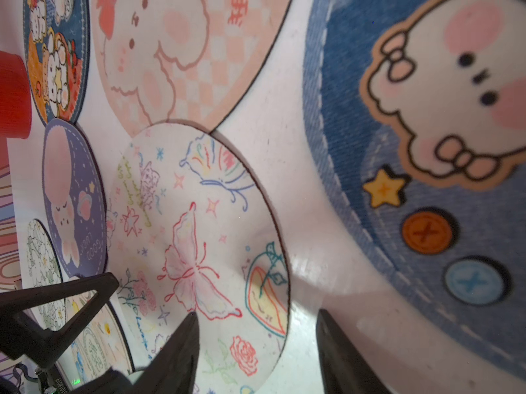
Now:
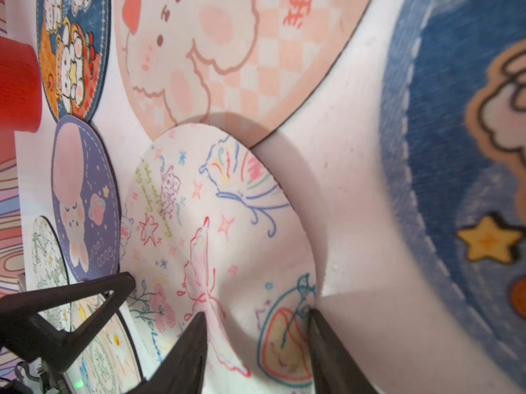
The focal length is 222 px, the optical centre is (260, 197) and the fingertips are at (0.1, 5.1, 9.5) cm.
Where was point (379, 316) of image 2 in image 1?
[316, 266]
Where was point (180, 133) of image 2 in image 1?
[156, 132]
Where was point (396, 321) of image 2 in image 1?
[328, 268]
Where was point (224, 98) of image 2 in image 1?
[186, 91]
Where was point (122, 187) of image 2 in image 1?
[107, 182]
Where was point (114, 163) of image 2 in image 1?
[98, 160]
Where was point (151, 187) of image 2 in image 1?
[132, 182]
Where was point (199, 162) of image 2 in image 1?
[178, 157]
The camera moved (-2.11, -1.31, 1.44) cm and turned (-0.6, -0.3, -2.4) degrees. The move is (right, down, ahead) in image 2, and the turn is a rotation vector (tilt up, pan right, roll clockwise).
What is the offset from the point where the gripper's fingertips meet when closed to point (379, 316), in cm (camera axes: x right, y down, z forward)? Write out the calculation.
Match in image 1: (316, 266)
Lens distortion: small
Without the rotation = (316, 266) rotated by (0.6, 0.3, 2.4) degrees = (314, 266)
Parallax in x = 314 - 379 = -65 px
Pixels from centre = 314 - 260 = 54 px
Depth = (focal length · move right - pixels from centre · move ahead) / parallax = (222 · (-2.11) - 54 · 1.44) / (-65) = (-468.42 - 77.76) / (-65) = -546.18 / (-65) = 8.4 cm
Right of the camera ≈ 4.5 cm
Down from the camera ≈ 4.2 cm
Offset = (right, down, depth) - fingertips = (4.5, 4.2, 8.4) - (0.1, 5.1, 9.5) = (4.4, -0.9, -1.1) cm
Is that point where the fingertips would close? maybe
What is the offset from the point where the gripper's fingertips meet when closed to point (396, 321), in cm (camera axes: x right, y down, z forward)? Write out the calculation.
Match in image 1: (328, 268)
Lens distortion: small
Without the rotation = (328, 268) rotated by (0.6, 0.3, 2.4) degrees = (326, 268)
Parallax in x = 326 - 396 = -70 px
Pixels from centre = 326 - 260 = 66 px
Depth = (focal length · move right - pixels from centre · move ahead) / parallax = (222 · (-2.11) - 66 · 1.44) / (-70) = (-468.42 - 95.04) / (-70) = -563.46 / (-70) = 8.0 cm
Right of the camera ≈ 5.0 cm
Down from the camera ≈ 4.2 cm
Offset = (right, down, depth) - fingertips = (5.0, 4.2, 8.0) - (0.1, 5.1, 9.5) = (4.9, -0.9, -1.5) cm
Is that point where the fingertips would close? maybe
